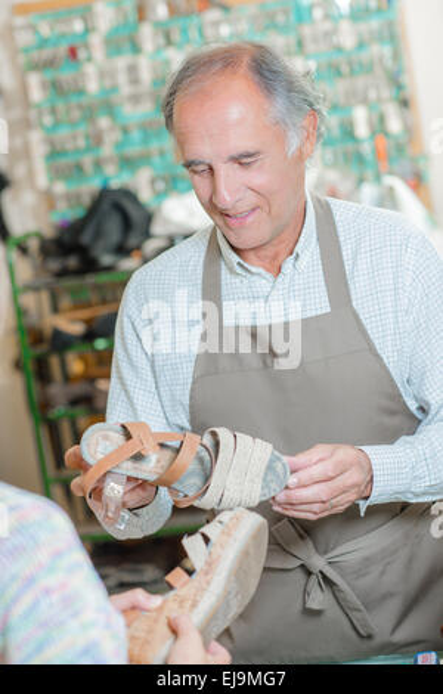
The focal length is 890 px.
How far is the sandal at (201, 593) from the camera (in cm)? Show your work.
Edge pixels: (256, 512), (149, 664)
True size ≈ 25.2 cm
Size in the image = sqrt((256 - 149)^2 + (664 - 512)^2) = 186 px
Distance from the camera = focal length * true size / size in the image = 890 * 25.2 / 186 = 120.6 cm
